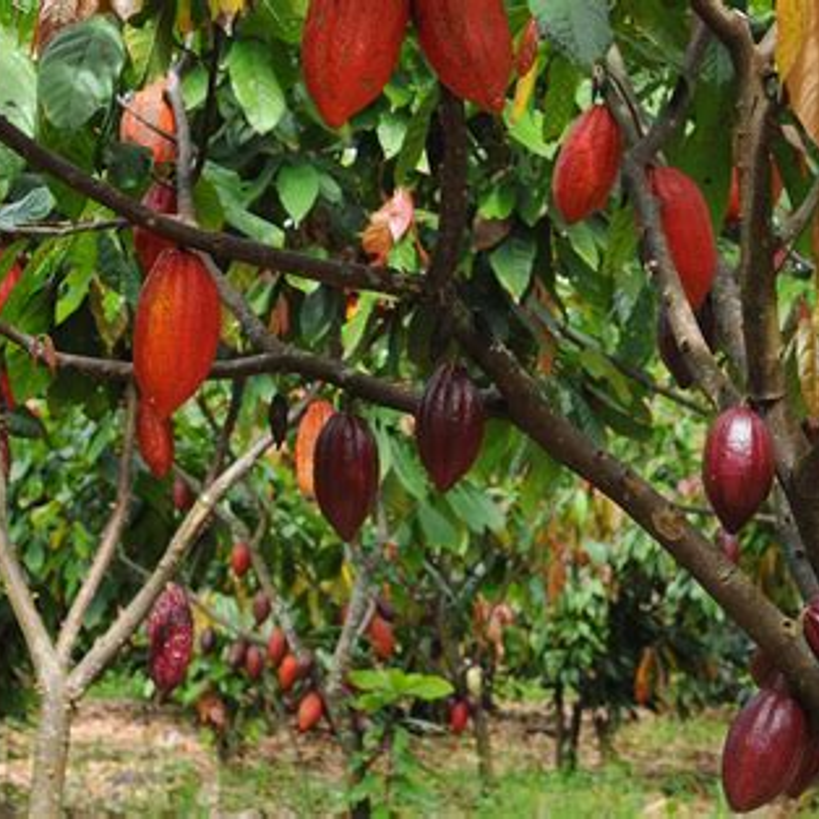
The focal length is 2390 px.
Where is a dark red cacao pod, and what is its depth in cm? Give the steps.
Pixel: (176, 332)
Edge pixels: (163, 416), (186, 251)
Size in pixels = √((186 − 163)² + (416 − 251)²) = 167 px
Real size ≈ 18.8 cm
Distance = focal length × real size / size in pixels = 2390 × 18.8 / 167 = 269.1 cm
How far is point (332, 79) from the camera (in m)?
2.202
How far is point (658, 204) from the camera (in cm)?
285.5
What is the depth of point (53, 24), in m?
2.582
